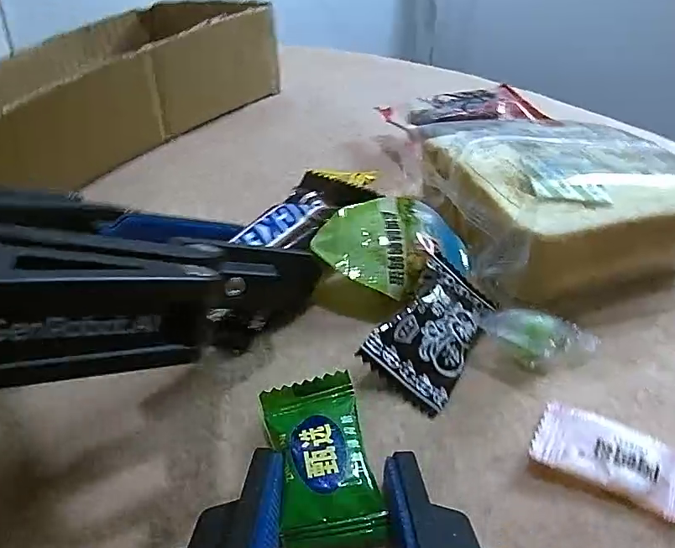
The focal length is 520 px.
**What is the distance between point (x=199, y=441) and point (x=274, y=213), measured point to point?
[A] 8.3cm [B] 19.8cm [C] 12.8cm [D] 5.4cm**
[A]

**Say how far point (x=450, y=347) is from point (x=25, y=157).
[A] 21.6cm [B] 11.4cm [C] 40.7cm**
[A]

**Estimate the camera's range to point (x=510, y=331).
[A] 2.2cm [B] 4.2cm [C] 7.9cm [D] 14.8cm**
[D]

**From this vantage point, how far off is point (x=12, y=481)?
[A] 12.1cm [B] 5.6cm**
[A]

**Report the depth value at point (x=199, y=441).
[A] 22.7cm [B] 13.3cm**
[B]

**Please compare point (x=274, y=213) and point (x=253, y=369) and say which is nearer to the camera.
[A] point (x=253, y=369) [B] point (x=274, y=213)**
[A]

